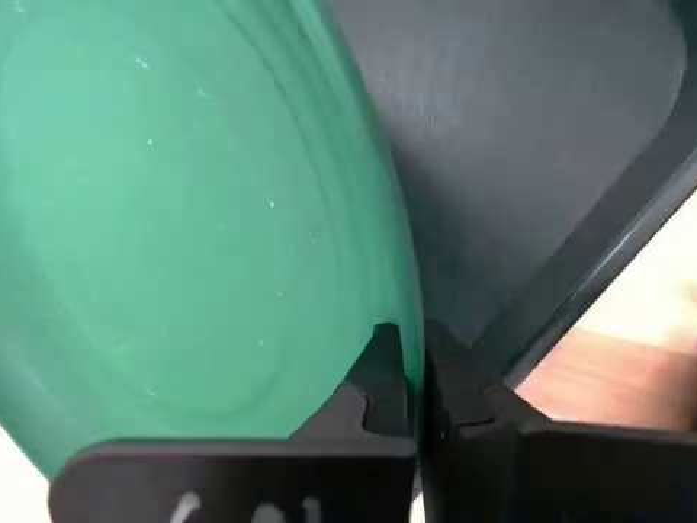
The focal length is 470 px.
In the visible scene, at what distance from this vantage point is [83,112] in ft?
0.50

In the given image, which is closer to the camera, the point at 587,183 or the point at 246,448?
the point at 246,448

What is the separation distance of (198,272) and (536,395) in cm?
16.2

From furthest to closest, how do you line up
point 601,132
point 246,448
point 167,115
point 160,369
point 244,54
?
1. point 601,132
2. point 160,369
3. point 167,115
4. point 244,54
5. point 246,448

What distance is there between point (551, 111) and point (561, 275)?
7.2 cm

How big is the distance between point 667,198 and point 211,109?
0.17 metres

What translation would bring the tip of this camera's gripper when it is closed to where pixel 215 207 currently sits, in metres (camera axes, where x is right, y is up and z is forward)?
(-0.050, 0.035, 0.029)

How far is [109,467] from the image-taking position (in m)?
0.03

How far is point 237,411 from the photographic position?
162 mm

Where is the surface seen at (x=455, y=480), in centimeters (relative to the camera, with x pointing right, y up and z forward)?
(1.4, -2.9, 6.2)

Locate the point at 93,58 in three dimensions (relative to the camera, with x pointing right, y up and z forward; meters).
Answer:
(-0.077, 0.061, 0.141)

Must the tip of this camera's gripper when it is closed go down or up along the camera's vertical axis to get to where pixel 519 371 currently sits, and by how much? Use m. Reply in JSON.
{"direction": "down", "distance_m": 0.028}

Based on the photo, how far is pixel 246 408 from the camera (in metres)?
0.16

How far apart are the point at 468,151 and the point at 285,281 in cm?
12.5

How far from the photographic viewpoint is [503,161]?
21.3 cm

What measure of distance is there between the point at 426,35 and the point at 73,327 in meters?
0.20

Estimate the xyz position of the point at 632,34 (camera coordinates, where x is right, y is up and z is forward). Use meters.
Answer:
(0.118, 0.095, 0.194)

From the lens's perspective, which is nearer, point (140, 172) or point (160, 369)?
point (140, 172)

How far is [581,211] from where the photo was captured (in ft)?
0.67

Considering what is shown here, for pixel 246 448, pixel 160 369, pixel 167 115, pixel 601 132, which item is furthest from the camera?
pixel 601 132

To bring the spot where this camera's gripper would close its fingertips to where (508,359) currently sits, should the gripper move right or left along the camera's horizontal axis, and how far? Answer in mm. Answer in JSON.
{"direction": "right", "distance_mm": 60}

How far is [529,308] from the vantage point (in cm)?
20.6

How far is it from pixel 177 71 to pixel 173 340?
9.4cm

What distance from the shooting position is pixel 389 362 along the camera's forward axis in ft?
0.27

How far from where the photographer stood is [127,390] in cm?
19.2

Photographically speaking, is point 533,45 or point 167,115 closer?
point 167,115

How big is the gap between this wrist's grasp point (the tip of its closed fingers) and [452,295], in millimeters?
121
